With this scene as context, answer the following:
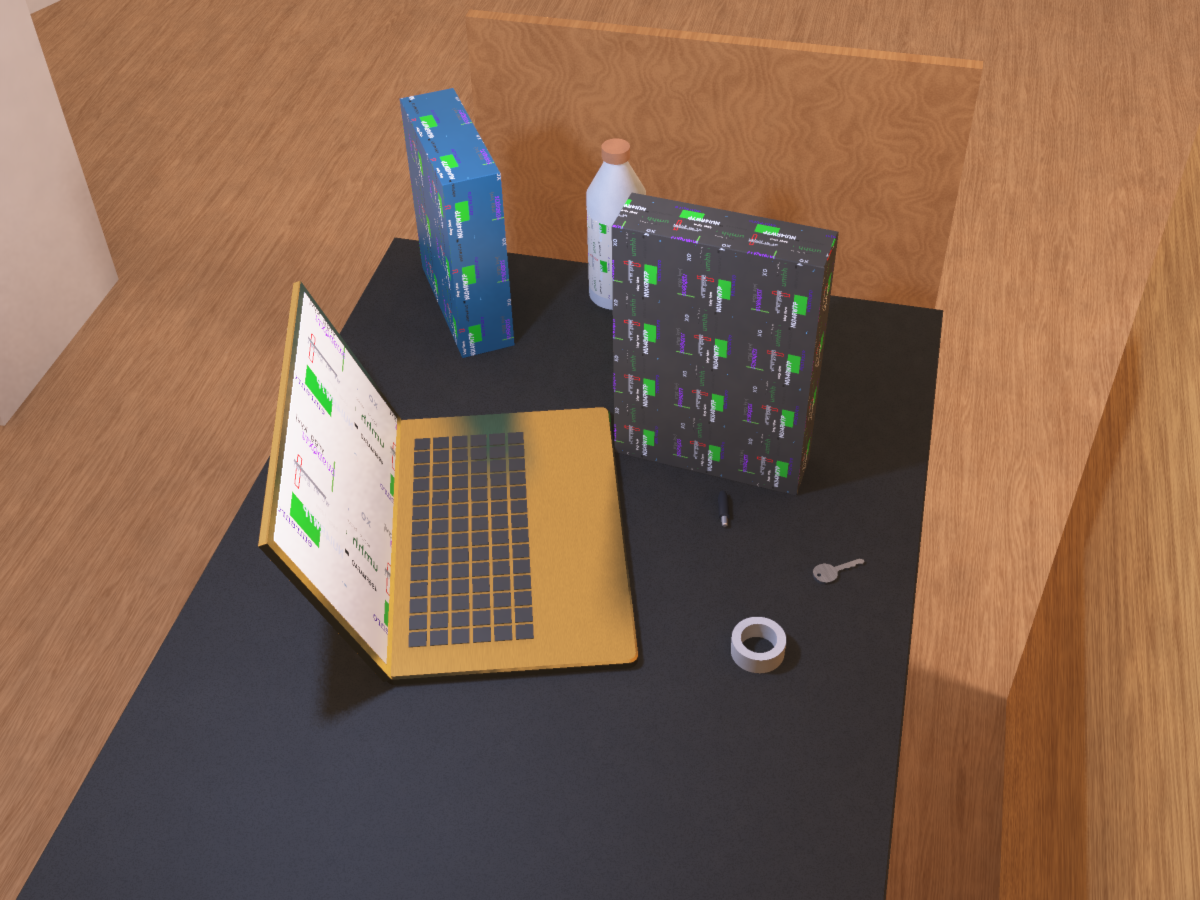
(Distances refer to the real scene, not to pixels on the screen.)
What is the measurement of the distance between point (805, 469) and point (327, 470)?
47.7 centimetres

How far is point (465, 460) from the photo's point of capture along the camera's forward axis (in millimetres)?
1375

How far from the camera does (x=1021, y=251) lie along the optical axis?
110.05 inches

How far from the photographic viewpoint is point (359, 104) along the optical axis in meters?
3.241

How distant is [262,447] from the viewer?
7.976ft

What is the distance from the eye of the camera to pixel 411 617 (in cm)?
123.5

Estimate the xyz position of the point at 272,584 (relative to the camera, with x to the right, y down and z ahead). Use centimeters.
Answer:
(-30.6, 12.6, 128.1)

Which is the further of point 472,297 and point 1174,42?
point 1174,42

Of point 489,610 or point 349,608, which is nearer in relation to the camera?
point 349,608

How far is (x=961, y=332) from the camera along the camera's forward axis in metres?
2.620

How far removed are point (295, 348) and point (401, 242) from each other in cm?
46.1

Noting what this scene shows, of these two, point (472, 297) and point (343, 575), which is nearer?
point (343, 575)

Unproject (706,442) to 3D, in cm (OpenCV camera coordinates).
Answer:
(10.4, -0.7, 134.1)

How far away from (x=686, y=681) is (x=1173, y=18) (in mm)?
2952

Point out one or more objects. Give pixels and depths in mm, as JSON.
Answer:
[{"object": "box", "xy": [459, 220], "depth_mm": 1378}, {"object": "laptop", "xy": [444, 525], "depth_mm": 1312}]

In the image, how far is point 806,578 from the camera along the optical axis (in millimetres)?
1275

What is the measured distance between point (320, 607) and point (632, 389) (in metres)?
0.383

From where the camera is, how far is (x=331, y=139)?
3.136 meters
